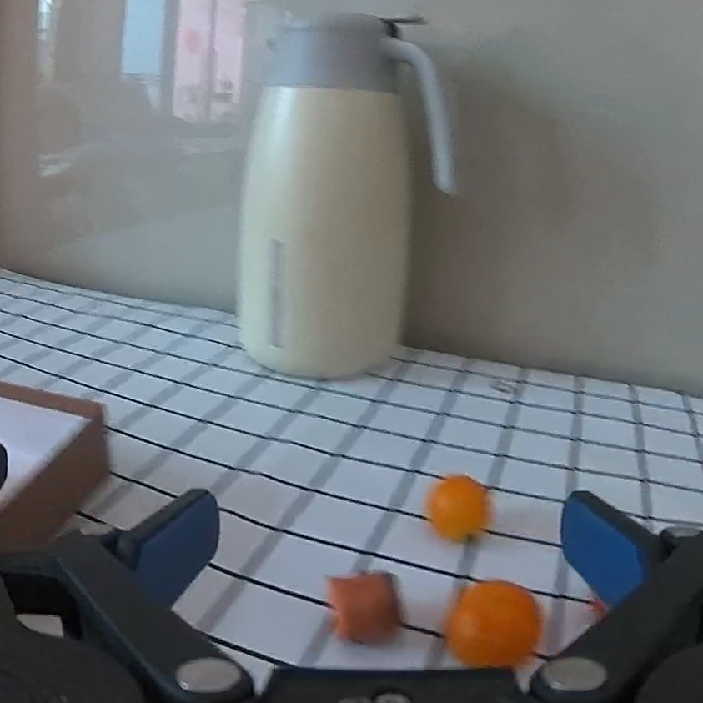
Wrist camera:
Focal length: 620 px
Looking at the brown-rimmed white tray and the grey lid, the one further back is the grey lid.
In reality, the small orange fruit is 1.3 inches wide.
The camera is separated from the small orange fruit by 11.8 inches.
